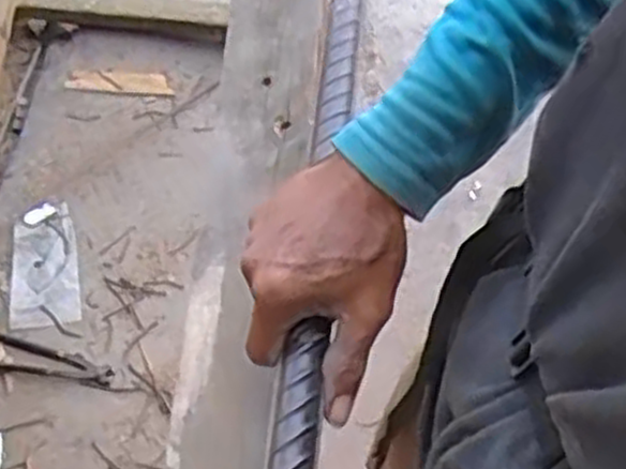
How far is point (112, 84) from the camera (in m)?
1.807
